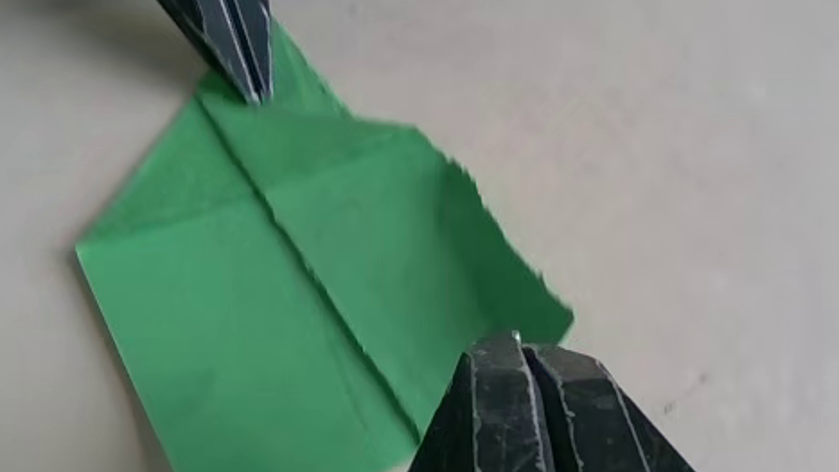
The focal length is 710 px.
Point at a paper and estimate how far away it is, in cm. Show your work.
Location: (300, 336)
Endpoints: (141, 401), (446, 158)
Size in pixels = sqrt((446 - 141)^2 + (401 - 158)^2) = 390 px
Real size ≈ 8.6 cm
Depth = focal length * real size / size in pixels = 710 * 8.6 / 390 = 15.7 cm
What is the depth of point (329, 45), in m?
0.196
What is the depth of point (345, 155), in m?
0.170
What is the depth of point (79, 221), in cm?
15.6
